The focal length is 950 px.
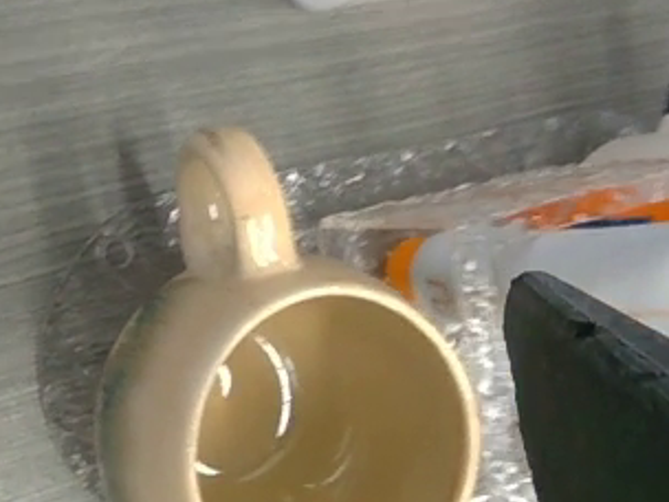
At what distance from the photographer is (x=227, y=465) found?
30.3 centimetres

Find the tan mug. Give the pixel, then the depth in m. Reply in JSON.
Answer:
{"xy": [291, 448], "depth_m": 0.309}

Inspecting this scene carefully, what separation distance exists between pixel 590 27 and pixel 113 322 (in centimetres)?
23.9

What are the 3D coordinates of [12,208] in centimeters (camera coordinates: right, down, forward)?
(-10.3, -1.4, 29.6)

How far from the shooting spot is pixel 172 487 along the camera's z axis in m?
0.232

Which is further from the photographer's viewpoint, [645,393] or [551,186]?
[551,186]

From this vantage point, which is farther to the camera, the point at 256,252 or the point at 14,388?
the point at 14,388

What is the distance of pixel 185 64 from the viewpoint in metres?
0.323

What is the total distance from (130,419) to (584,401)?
0.154 meters

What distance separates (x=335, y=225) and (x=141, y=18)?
99 millimetres

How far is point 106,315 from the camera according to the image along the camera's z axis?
31.2cm

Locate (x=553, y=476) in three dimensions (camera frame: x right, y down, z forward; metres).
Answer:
(0.029, 0.030, 0.132)

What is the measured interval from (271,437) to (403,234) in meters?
0.077

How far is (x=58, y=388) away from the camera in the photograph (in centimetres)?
30.5

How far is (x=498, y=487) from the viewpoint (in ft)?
0.949

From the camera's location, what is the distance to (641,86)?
42.7 cm

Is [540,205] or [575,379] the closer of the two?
[575,379]

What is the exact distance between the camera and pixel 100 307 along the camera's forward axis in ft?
1.020
